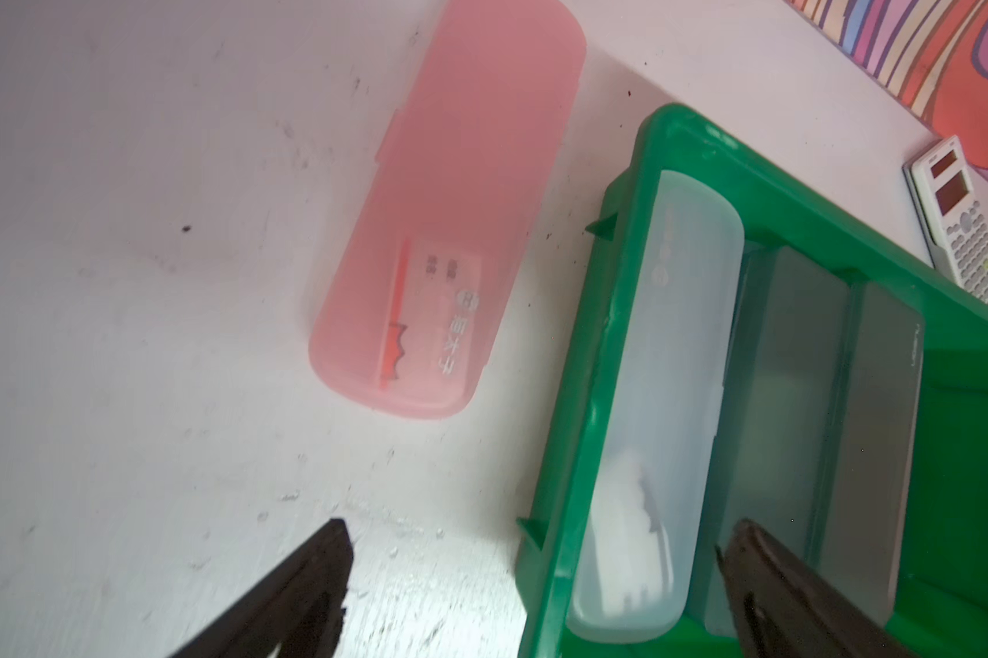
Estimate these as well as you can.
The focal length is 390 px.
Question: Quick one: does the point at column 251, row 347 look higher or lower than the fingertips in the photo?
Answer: Higher.

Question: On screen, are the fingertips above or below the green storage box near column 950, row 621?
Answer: Above.

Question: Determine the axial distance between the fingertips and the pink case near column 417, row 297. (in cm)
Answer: 9.9 cm.

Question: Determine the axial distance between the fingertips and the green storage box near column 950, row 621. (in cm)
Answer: 10.6 cm.

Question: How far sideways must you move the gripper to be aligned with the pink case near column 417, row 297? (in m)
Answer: Left by 0.054 m.

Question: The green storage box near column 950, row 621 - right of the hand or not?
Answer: Yes.

